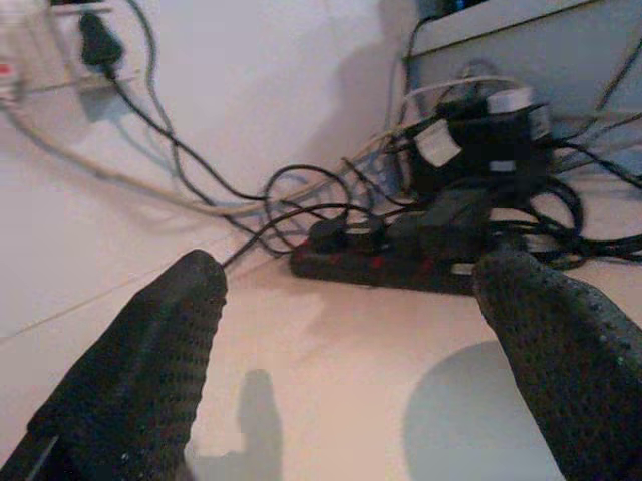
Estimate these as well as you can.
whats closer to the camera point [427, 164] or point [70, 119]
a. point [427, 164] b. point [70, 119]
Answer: b. point [70, 119]
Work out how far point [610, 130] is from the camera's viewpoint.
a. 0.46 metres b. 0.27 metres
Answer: a. 0.46 metres
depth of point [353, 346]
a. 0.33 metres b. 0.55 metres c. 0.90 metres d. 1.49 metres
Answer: a. 0.33 metres
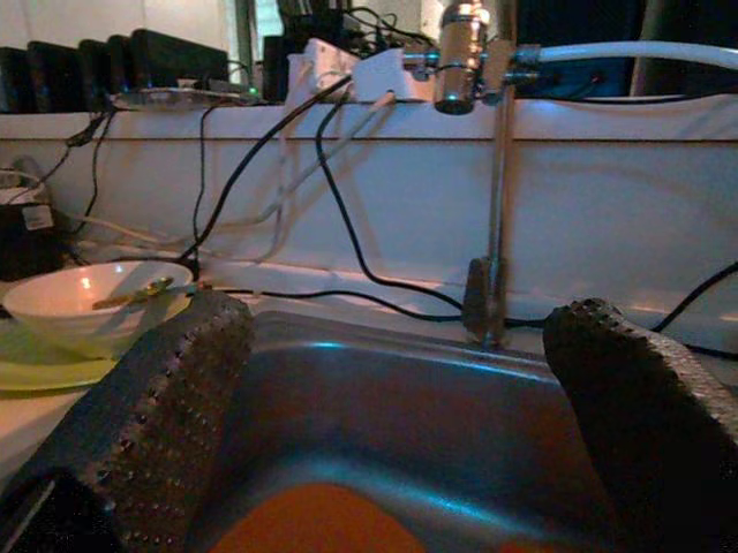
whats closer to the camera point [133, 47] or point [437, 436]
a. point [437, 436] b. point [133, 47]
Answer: a. point [437, 436]
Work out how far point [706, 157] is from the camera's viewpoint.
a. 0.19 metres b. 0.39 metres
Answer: b. 0.39 metres
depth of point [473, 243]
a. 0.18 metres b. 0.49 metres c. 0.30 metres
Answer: b. 0.49 metres
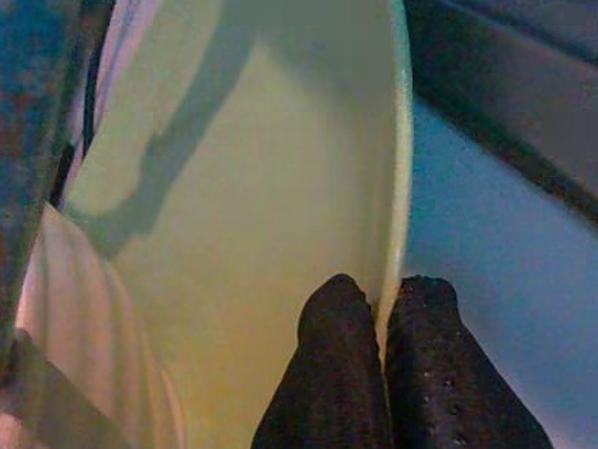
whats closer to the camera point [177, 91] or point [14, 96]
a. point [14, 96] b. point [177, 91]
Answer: a. point [14, 96]
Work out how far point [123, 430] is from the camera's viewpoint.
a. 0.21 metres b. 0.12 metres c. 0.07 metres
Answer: b. 0.12 metres
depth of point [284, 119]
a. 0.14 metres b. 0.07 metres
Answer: a. 0.14 metres
